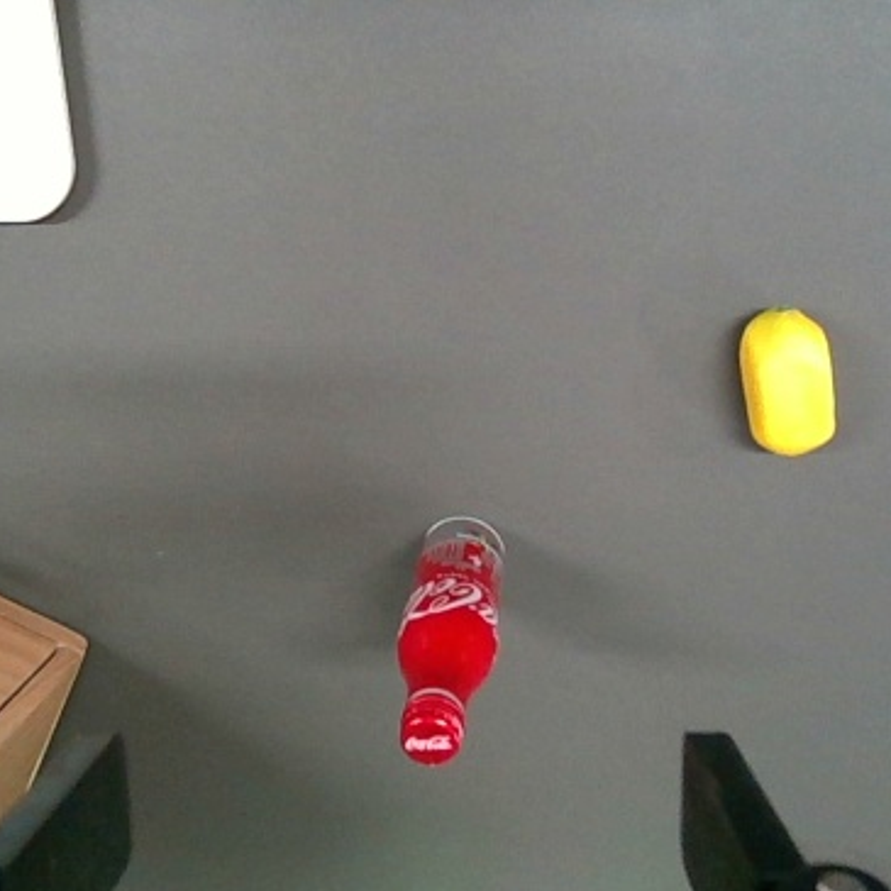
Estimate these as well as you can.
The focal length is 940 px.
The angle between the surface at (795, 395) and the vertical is 83 degrees.
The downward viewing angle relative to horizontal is 70 degrees.
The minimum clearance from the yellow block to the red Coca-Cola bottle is 15.5 centimeters.
